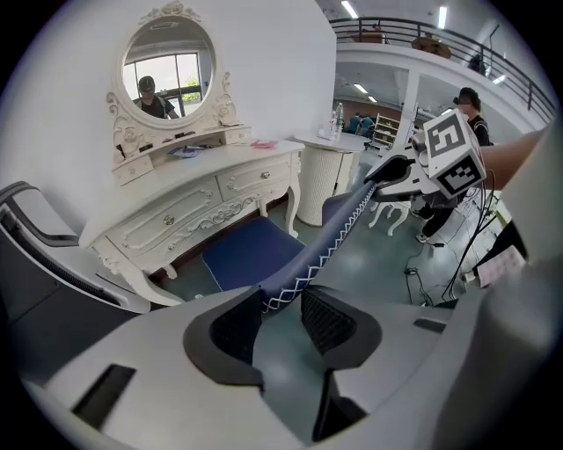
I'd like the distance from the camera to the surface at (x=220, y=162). ~43.3 cm.
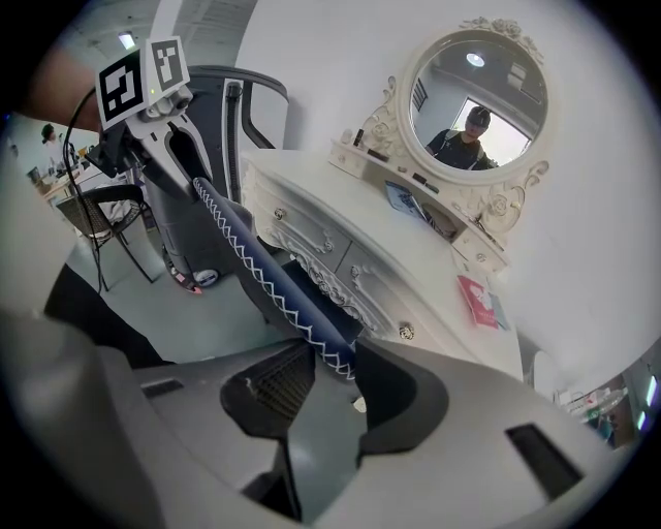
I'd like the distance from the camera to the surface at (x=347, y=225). ~29.3 cm.
